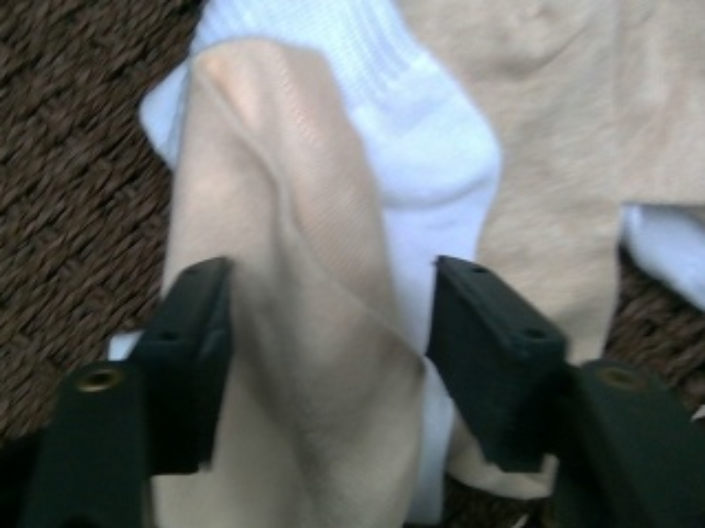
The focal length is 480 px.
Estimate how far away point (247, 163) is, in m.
0.097
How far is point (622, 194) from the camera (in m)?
0.136
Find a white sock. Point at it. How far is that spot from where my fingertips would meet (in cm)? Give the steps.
Where the fingertips would meet: pixel (327, 296), depth ~ 11.4 cm
White sock: pixel (684, 256), depth ~ 14.2 cm
Forward = object depth - fingertip depth = 14.2 - 11.4 = 2.8 cm
Right of the fingertips ~ 10.9 cm
Down from the fingertips ~ -1.0 cm
Total distance = sqrt(forward**2 + right**2 + down**2) = sqrt(2.8**2 + 10.9**2 + (-1.0)**2) = 11.3 cm
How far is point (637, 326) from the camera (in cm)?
14.9
